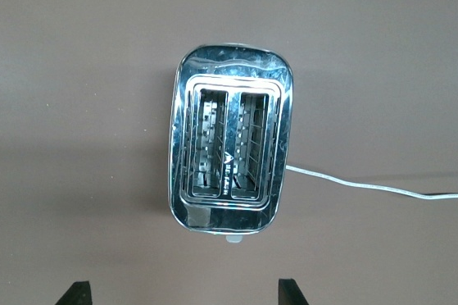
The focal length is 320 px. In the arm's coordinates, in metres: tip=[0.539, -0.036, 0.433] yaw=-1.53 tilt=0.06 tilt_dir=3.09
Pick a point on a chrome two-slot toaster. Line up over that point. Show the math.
Chrome two-slot toaster: at (231, 148)
Spot straight below the gripper: (197, 169)
Error right in the picture ≈ 0.046 m
Error up in the picture ≈ 0.041 m
Picture right, in the arm's axes = (cos(yaw), sin(yaw)) = (cos(-1.53), sin(-1.53)) = (0.041, -0.999)
Picture up, in the arm's axes = (-sin(yaw), cos(yaw)) = (0.999, 0.041)
Move = error right · picture right + error up · picture up = 0.046 · (0.041, -0.999) + 0.041 · (0.999, 0.041) = (0.043, -0.044) m
Target = tip + move = (0.539, -0.036) + (0.043, -0.044) = (0.582, -0.080) m
Length of the move = √(0.043² + (-0.044)²) = 0.062 m
Lined up before moving (within 0.02 m)? 0.062 ≥ 0.02, so no
